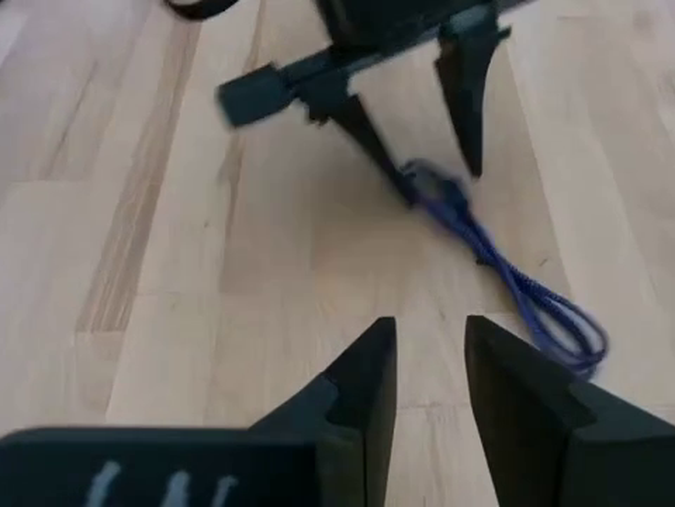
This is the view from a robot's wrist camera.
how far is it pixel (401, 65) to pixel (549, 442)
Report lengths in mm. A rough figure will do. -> 312
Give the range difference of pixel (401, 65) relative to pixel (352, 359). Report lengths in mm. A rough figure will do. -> 246
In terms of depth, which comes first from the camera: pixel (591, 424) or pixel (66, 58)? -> pixel (591, 424)
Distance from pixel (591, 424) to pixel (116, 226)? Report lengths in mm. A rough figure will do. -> 275
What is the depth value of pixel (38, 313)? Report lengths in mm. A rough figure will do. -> 252
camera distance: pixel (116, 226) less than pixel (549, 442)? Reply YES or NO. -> NO
